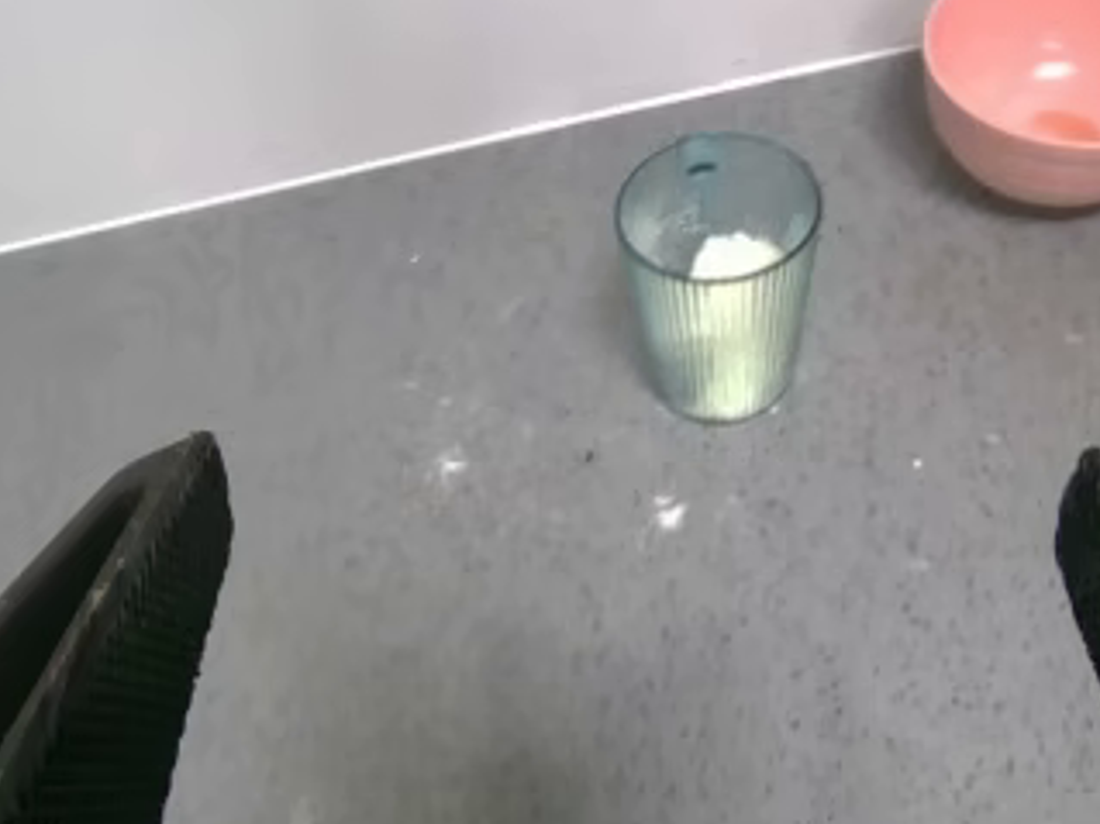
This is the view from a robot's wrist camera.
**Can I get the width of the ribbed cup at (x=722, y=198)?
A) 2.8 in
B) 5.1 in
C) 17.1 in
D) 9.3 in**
A) 2.8 in

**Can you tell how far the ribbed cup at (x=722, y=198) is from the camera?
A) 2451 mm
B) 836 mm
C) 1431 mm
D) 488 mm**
D) 488 mm

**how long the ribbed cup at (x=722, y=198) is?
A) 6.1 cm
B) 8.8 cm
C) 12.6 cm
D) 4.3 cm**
C) 12.6 cm

